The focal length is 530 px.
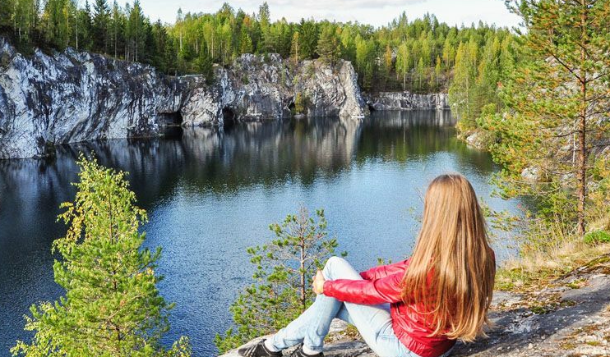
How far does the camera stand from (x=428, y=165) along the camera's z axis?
62.2m

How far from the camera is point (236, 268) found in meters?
31.7

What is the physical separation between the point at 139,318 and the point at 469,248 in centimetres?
1093

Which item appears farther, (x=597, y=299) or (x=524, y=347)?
(x=597, y=299)

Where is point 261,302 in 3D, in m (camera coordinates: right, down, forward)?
(-1.29, 3.58, 15.50)

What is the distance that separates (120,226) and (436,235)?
479 inches

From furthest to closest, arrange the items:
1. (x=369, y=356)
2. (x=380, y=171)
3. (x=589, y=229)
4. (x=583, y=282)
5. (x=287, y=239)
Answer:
(x=380, y=171)
(x=287, y=239)
(x=589, y=229)
(x=583, y=282)
(x=369, y=356)

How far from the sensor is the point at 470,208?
13.9 feet

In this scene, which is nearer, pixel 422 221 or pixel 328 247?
pixel 422 221

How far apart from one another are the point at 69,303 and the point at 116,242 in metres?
2.04

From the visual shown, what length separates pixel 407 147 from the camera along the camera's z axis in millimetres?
77587

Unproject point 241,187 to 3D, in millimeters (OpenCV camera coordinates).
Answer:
(-6295, 880, 52137)

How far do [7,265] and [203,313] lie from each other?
13813mm

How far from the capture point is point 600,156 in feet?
53.2

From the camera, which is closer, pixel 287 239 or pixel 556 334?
pixel 556 334

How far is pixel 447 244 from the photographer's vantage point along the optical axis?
4288 mm

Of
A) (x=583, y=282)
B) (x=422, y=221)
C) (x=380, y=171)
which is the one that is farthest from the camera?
(x=380, y=171)

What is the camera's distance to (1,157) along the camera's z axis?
6998 cm

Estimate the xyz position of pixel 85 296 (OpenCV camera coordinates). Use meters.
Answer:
(-5.61, 3.03, 13.39)

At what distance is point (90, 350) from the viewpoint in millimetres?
13153

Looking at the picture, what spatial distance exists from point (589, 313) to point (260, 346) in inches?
129

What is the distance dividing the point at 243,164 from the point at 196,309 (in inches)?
1514

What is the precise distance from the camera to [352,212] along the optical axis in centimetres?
4269
